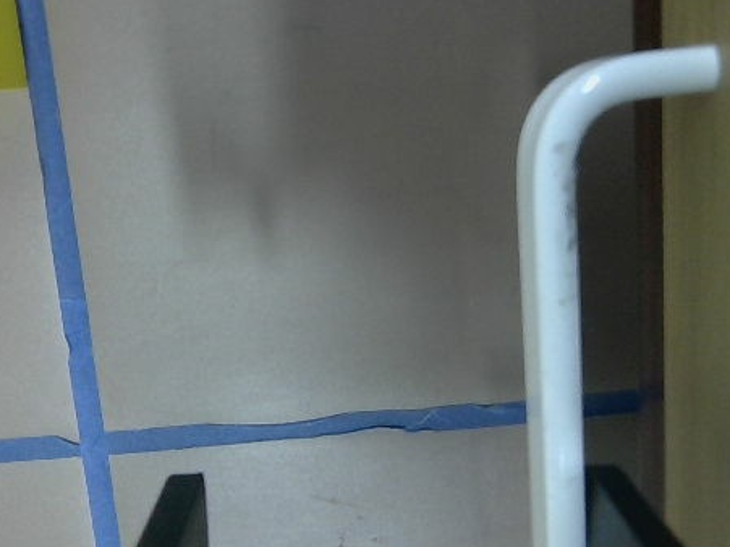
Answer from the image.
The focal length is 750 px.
If the centre marker had to be moved to sit on the white handle at (596, 86), should the marker go left or right?
right
Going by the picture, should the white handle at (596, 86) be shifted left or right to make it less off-centre?
left
